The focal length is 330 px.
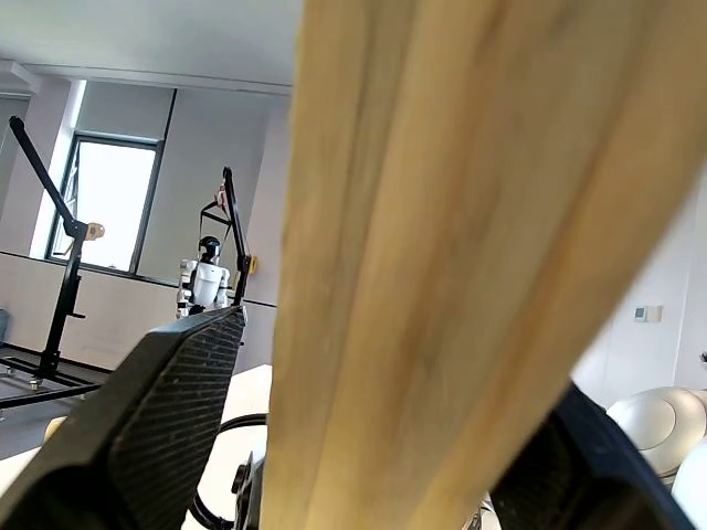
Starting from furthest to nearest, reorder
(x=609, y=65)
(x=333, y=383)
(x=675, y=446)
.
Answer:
1. (x=675, y=446)
2. (x=333, y=383)
3. (x=609, y=65)

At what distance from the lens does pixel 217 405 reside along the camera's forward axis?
83 mm

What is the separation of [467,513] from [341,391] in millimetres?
38

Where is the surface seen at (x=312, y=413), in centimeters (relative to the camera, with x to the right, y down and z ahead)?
(-0.8, 2.4, 6.5)

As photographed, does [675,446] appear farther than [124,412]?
Yes

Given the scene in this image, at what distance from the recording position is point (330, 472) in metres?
0.069

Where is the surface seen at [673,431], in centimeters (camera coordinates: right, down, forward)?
(19.8, 8.8, 20.5)

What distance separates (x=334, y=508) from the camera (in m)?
0.073

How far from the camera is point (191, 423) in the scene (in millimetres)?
71

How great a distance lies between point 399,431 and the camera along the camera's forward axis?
0.062 m

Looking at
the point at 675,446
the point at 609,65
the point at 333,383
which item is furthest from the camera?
the point at 675,446

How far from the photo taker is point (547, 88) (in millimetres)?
39

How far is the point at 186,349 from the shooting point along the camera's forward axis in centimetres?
6.7

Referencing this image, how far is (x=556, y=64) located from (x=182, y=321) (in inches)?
3.24

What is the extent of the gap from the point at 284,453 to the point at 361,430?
20 millimetres

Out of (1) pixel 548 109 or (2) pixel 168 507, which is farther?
(2) pixel 168 507

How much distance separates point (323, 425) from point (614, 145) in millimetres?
63

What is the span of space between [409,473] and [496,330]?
0.034 meters

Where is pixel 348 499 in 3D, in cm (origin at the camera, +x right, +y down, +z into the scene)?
(-0.1, 4.4, 7.0)

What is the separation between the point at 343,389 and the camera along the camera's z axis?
0.203ft

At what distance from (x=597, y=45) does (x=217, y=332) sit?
8.4 centimetres

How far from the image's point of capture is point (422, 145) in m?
0.042
